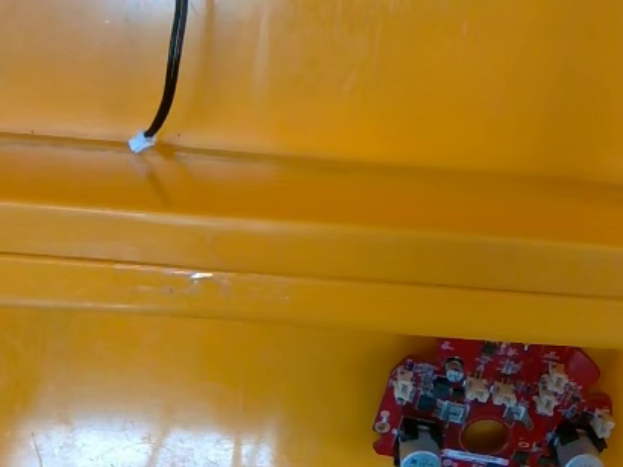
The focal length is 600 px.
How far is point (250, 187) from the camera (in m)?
0.183
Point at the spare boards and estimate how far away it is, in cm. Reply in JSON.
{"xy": [485, 422], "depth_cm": 24.2}
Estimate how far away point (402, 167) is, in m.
0.217
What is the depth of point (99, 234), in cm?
15.6
